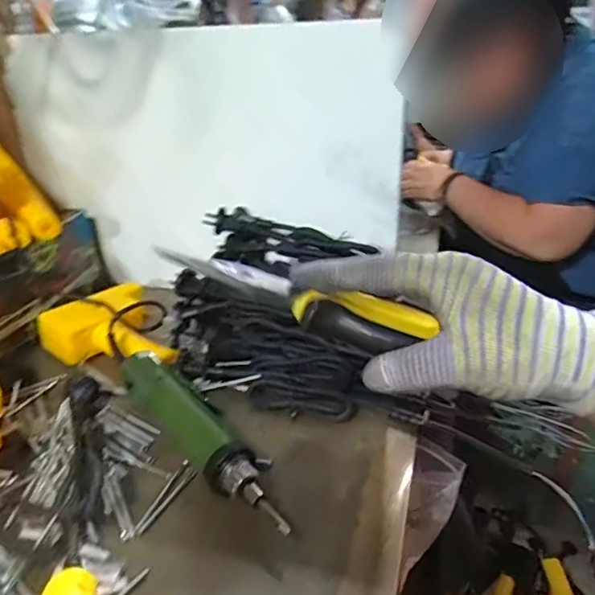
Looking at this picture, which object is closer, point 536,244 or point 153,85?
point 153,85

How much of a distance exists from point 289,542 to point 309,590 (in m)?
0.038

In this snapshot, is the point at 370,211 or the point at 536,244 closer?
the point at 370,211

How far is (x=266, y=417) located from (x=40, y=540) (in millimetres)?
205

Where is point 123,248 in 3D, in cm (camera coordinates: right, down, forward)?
(-24.0, -6.7, 72.2)

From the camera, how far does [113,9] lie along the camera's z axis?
80.6 centimetres

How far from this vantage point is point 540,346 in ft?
0.862

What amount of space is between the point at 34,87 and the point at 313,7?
4.081 ft

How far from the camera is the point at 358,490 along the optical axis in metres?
0.412

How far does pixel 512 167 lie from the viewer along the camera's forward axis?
0.935m

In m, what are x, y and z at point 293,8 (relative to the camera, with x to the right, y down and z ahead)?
(-0.010, -0.797, 1.446)

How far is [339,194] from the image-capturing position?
62.4 cm

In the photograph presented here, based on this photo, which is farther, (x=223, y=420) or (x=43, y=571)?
(x=223, y=420)

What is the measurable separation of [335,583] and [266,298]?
0.195m

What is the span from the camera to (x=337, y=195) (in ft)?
2.054

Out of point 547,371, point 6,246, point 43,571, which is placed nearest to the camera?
point 547,371

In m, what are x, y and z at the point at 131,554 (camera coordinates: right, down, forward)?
(-0.116, 0.179, 0.366)

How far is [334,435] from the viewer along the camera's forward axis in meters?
0.467

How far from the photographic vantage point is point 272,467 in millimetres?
442

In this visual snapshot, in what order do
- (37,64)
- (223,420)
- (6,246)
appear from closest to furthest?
(223,420), (6,246), (37,64)

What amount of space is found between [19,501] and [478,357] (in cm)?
35.8

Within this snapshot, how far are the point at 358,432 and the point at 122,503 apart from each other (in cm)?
20.2

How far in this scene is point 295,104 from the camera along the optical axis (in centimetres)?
59.2
